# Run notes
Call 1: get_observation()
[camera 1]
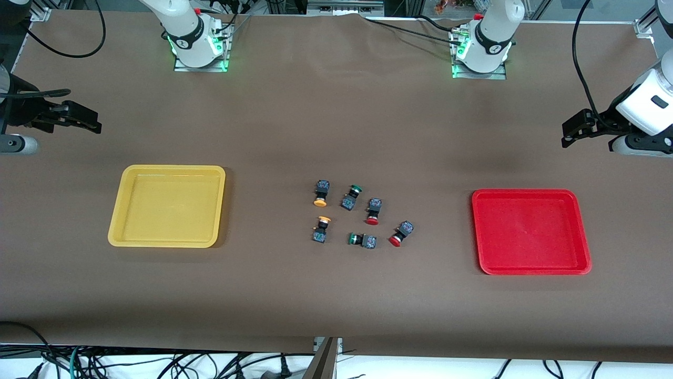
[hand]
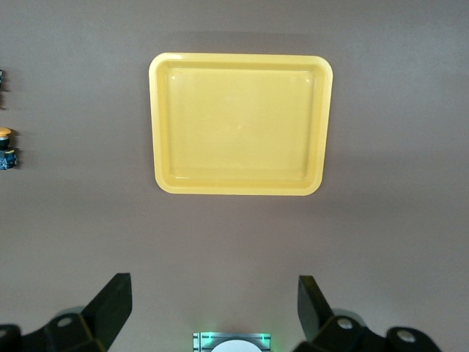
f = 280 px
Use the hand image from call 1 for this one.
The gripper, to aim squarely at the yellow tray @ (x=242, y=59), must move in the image up.
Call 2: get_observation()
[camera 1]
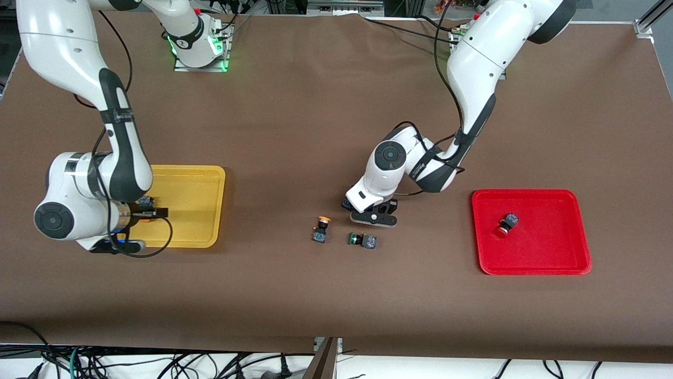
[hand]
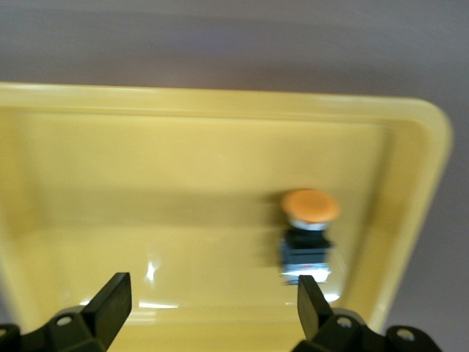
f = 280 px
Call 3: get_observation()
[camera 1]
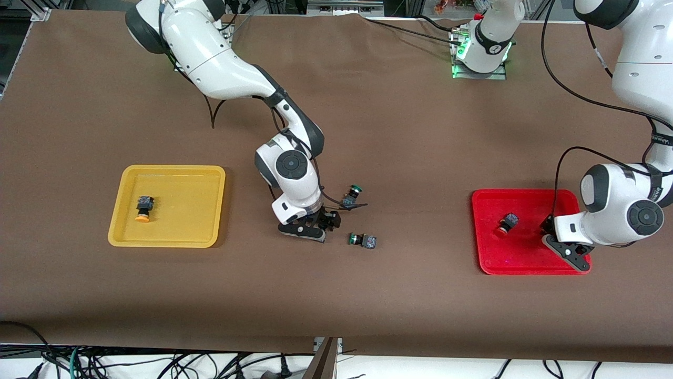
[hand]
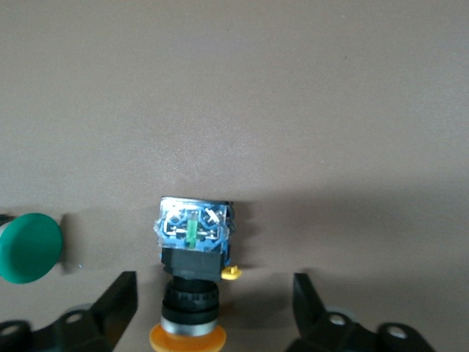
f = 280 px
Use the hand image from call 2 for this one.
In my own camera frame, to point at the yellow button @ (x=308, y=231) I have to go up.
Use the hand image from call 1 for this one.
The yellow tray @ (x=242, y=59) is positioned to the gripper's right.
